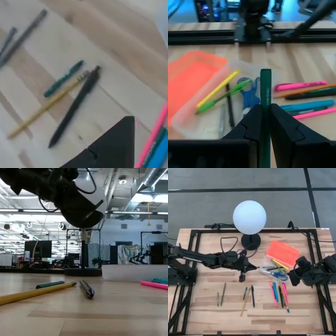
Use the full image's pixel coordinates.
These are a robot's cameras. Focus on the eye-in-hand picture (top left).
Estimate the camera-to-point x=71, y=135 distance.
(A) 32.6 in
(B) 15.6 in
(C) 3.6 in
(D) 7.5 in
(B)
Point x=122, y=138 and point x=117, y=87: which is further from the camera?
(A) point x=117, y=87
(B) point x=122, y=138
(A)
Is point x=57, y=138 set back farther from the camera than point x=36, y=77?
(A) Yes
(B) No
(B)
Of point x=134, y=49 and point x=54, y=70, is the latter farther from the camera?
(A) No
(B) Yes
(B)
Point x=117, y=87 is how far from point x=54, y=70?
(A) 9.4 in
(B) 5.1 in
(B)
